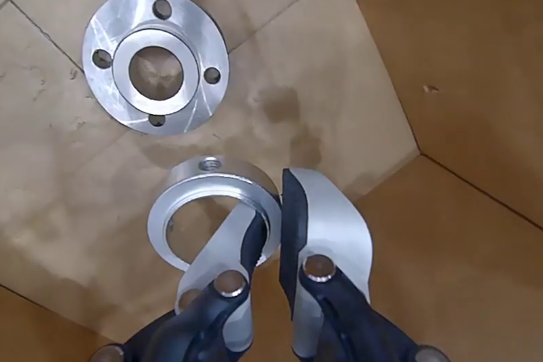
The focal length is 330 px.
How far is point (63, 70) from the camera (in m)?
0.126
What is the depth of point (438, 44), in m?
0.109
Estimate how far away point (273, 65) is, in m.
0.149
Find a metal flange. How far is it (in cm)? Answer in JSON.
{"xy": [155, 69], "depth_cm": 13.4}
